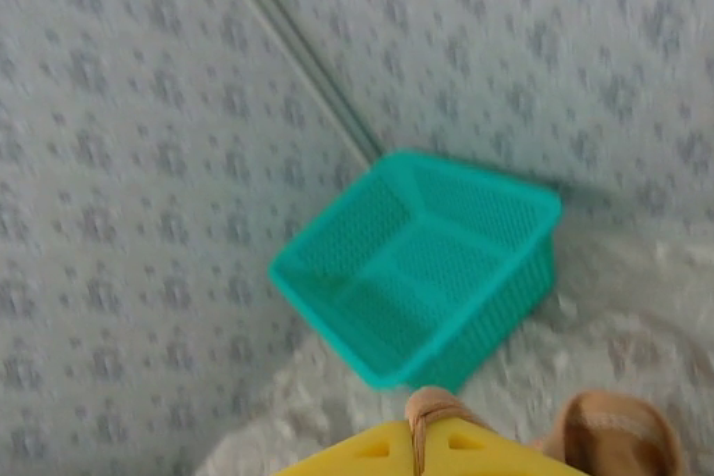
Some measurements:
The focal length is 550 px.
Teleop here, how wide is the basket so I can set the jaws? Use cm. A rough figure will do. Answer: Approx. 26 cm.
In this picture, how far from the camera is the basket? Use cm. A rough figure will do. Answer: Approx. 74 cm.
